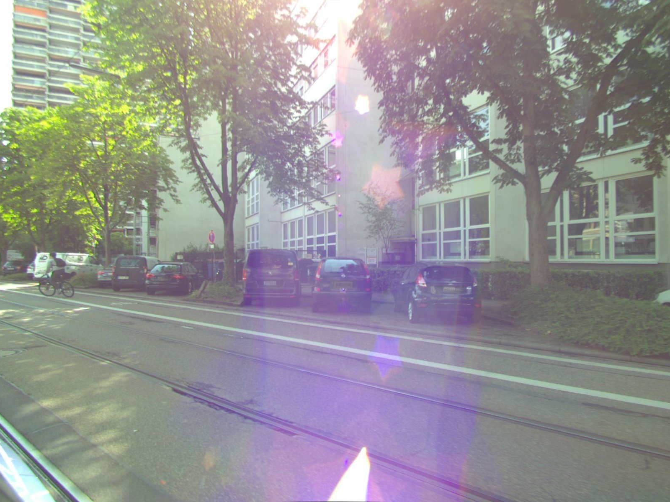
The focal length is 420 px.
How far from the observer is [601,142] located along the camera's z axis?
33.9 feet

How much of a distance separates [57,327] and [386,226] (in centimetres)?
1732

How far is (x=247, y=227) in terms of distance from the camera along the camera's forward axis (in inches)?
1420

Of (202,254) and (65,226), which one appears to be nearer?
(202,254)

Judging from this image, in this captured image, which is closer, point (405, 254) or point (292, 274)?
point (292, 274)

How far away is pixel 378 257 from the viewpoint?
2346cm

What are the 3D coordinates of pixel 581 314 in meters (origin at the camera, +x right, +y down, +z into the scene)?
(4.88, 1.22, 8.25)

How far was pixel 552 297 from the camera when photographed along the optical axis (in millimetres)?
9589

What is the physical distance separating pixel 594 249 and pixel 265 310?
12196mm

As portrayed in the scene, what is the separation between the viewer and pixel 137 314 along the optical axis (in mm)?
11577

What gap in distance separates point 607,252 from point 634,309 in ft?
29.1

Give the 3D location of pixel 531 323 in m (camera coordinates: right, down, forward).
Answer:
(4.30, 1.54, 9.09)

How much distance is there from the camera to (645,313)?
276 inches

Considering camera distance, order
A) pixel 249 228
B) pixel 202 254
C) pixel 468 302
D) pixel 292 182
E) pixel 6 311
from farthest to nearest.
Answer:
pixel 249 228, pixel 202 254, pixel 292 182, pixel 6 311, pixel 468 302

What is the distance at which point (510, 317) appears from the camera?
10245 mm

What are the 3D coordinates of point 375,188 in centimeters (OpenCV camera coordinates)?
(198, -300, 2046)

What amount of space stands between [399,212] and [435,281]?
15087 mm

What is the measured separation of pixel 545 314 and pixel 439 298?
222cm

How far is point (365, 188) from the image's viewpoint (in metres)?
23.3

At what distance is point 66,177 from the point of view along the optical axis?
24084 mm

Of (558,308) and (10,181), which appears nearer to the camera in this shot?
(558,308)

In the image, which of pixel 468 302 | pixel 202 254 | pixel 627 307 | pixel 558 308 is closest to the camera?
pixel 627 307

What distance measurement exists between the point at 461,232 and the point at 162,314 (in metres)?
17.0
